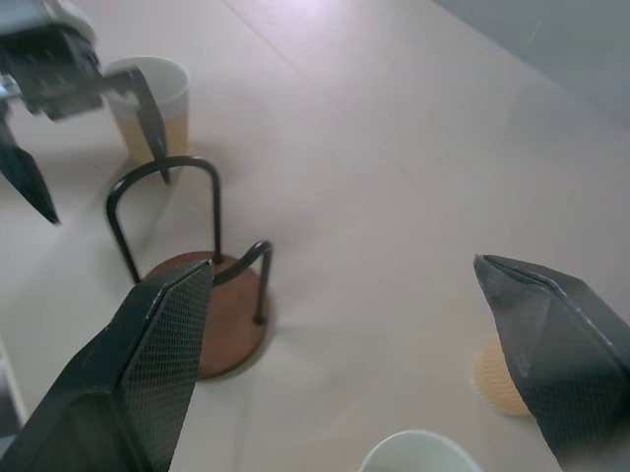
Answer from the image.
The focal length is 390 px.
Point (339,145) further away than point (322,346)?
1: No
2: Yes

2: Yes

Determine the distance from point (283,170) to point (28,403).
1: 27.9 centimeters
2: 60.9 centimeters
3: 132.7 centimeters
4: 12.8 centimeters

1: 27.9 centimeters

Point (283,170) — depth?
1: 39.7 centimeters
2: 18.4 centimeters

1: 39.7 centimeters

Find the depth of point (180,376).
1: 22.4 centimeters
2: 7.6 centimeters
3: 13.1 centimeters
4: 38.4 centimeters

2: 7.6 centimeters

How far from point (322,346) is point (183,241)?
1: 7.0 centimeters
2: 14.5 centimeters
3: 3.4 centimeters

2: 14.5 centimeters

